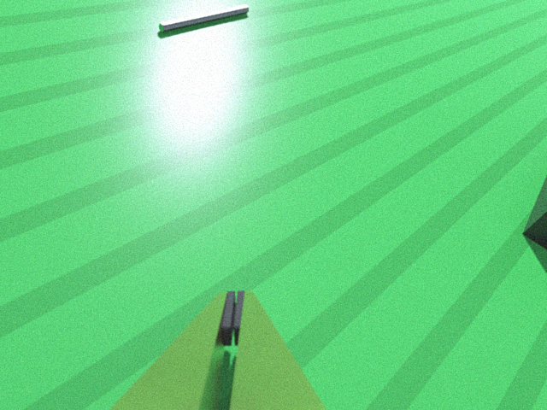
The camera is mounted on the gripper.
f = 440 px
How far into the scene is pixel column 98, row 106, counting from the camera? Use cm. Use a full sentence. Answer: Seen from the camera, pixel column 98, row 106 lies at a depth of 18.2 cm.
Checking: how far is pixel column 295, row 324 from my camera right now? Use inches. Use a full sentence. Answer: Relative to the camera, pixel column 295, row 324 sits at a depth of 5.4 in.
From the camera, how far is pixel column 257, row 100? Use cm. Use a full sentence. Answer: The distance from the camera to pixel column 257, row 100 is 21.5 cm.
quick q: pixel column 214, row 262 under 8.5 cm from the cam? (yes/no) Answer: no
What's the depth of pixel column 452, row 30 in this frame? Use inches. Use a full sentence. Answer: The camera sees pixel column 452, row 30 at a depth of 13.8 in.
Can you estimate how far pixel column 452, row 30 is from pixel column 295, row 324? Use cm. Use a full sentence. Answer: The actual distance between pixel column 295, row 324 and pixel column 452, row 30 is close to 30.9 cm.
